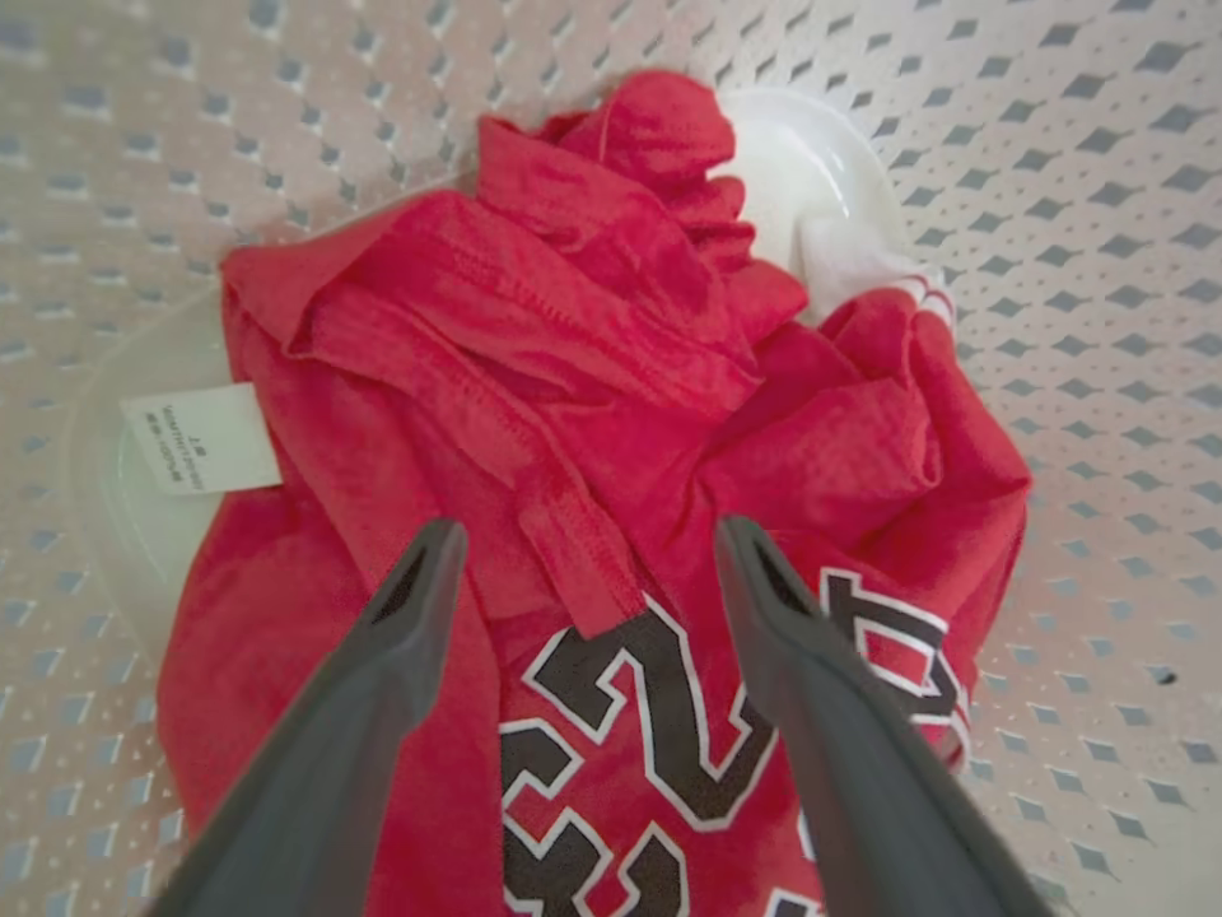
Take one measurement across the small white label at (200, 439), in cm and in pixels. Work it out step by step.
True size ≈ 2.6 cm
Endpoints: (194, 391), (208, 492)
Size in pixels = √((208 - 194)² + (492 - 391)²) = 102 px
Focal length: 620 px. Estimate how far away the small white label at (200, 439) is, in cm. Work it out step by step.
Depth = focal length · true size / size in pixels = 620 · 2.6 / 102 = 15.8 cm
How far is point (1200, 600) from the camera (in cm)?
14.1
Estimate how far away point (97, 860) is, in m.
0.144
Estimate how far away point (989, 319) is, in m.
0.163
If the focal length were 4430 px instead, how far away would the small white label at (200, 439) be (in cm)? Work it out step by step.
Depth = focal length · true size / size in pixels = 4430 · 2.6 / 102 = 112.9 cm
